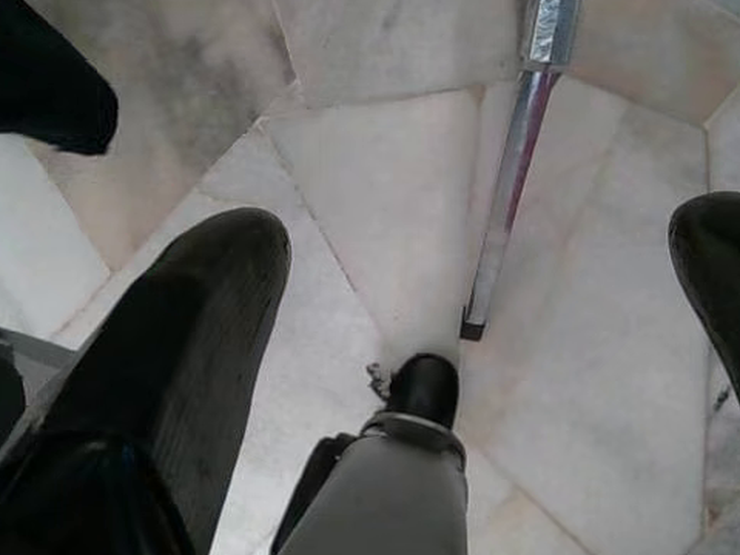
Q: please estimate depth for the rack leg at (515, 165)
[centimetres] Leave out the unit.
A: 46.3
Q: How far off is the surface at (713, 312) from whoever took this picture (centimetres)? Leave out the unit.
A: 9.0
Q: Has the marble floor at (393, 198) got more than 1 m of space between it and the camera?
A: nope
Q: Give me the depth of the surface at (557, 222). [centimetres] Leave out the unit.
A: 61.7
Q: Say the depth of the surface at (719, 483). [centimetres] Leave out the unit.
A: 61.0
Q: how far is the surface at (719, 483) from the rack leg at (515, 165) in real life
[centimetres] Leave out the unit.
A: 39.9
